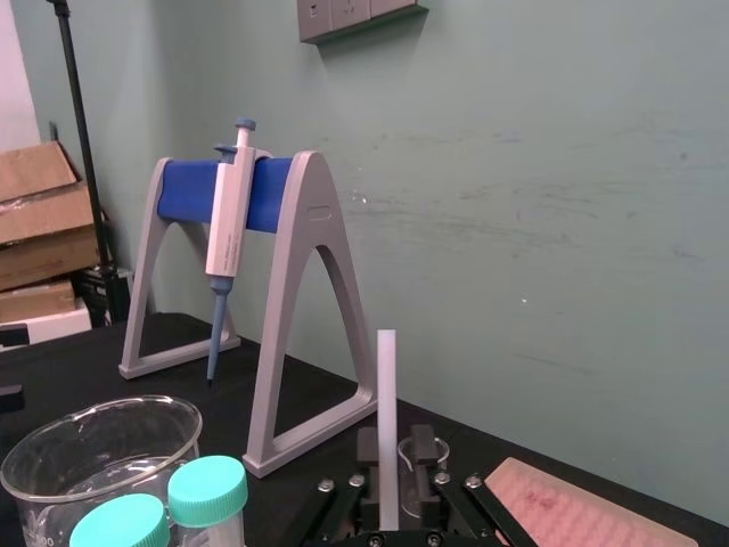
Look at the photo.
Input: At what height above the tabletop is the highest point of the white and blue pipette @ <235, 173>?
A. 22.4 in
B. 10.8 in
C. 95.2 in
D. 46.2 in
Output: B.
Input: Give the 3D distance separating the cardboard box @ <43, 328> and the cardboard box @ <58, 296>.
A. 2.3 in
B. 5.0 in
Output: B.
